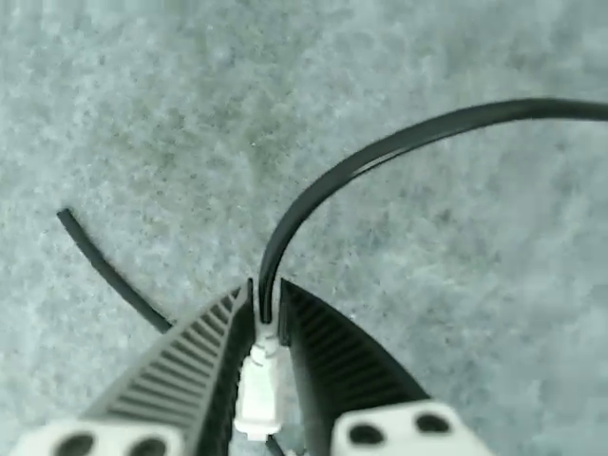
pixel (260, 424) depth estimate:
0.136 metres.
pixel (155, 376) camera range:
0.090 metres.
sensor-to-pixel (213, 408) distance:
0.085 metres.
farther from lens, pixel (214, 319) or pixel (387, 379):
Pixel (214, 319).
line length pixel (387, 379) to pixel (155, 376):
0.048 metres.
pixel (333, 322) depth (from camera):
0.112 metres.
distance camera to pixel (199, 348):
0.099 metres.
